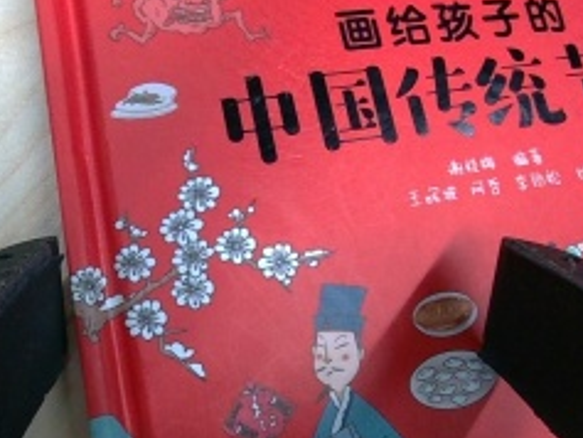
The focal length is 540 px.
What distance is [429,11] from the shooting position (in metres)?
0.113

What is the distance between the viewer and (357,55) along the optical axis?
4.20 inches

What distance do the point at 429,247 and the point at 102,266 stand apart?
5.9 centimetres

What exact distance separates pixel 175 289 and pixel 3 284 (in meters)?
0.029

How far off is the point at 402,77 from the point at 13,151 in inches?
3.09

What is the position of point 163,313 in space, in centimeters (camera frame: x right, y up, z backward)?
(-2.2, -1.6, -8.8)

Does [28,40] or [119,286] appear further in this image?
[28,40]

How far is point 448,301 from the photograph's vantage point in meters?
0.101

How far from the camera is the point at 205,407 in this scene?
86mm

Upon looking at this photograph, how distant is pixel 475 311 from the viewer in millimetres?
102

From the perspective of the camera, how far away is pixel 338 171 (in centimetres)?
10.1

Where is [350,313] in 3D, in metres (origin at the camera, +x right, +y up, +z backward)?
(0.010, -0.017, -0.096)

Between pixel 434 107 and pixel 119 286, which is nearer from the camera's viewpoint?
pixel 119 286

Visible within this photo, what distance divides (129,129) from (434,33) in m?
0.064

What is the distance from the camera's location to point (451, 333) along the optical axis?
10.0cm

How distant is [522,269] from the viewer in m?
0.088

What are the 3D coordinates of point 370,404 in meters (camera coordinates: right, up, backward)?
(0.013, -0.032, -0.093)

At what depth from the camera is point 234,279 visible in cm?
9.2

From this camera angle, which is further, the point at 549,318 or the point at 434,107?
the point at 434,107
